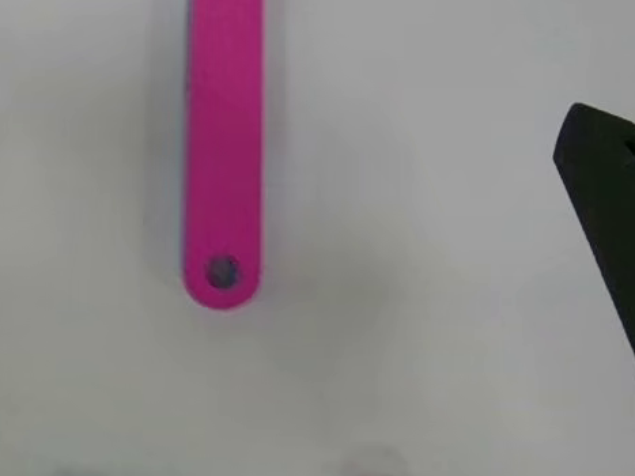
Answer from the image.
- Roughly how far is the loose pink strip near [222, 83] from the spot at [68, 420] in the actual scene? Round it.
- That's roughly 4 inches.
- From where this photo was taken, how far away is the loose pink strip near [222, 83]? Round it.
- Approximately 9 inches.
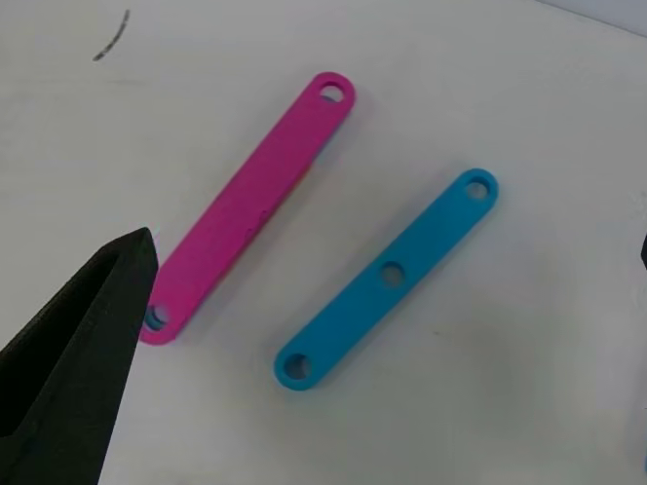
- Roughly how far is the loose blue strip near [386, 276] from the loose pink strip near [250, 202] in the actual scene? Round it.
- That's roughly 2 inches.
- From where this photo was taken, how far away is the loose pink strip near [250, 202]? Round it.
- Approximately 10 inches.
